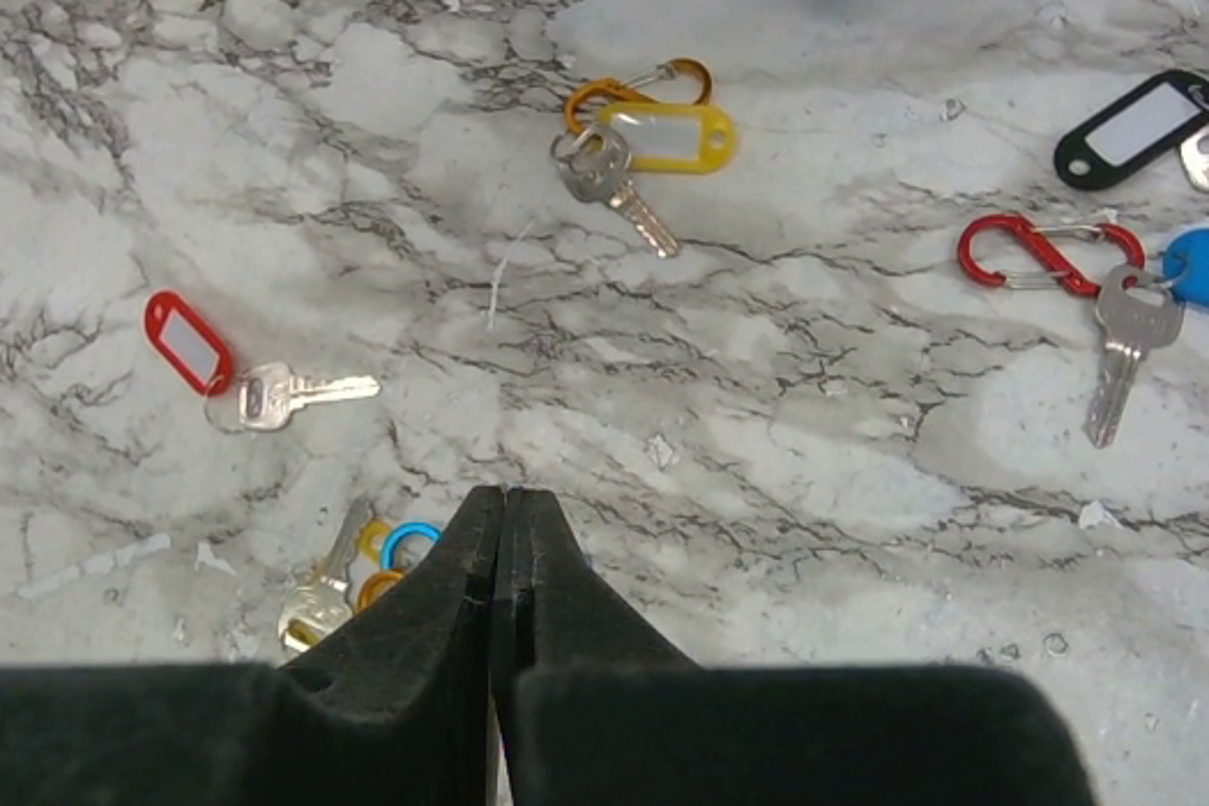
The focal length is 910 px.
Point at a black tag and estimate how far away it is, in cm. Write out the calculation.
Pixel: (1168, 107)
Endpoints: (1063, 178), (1207, 82)
Size in the image = sqrt((1207 - 1063)^2 + (178 - 82)^2) = 173 px
True size ≈ 4.9 cm
Distance from the camera = focal length * true size / size in the image = 910 * 4.9 / 173 = 25.8 cm
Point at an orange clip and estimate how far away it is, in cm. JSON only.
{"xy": [604, 90], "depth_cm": 31.5}
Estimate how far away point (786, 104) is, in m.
0.30
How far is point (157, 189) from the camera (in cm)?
35.5
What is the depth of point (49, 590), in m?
0.32
